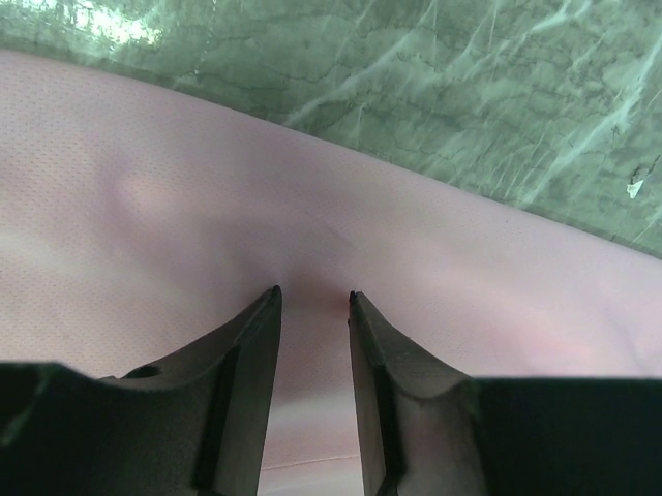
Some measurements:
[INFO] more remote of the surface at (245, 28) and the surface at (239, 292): the surface at (239, 292)
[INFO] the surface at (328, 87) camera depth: 13 centimetres
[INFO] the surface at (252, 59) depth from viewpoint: 12 centimetres
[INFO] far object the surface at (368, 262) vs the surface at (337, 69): the surface at (368, 262)
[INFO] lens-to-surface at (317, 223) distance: 15 centimetres
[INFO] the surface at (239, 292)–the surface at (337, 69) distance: 8 centimetres
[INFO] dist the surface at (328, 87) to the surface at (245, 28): 3 centimetres
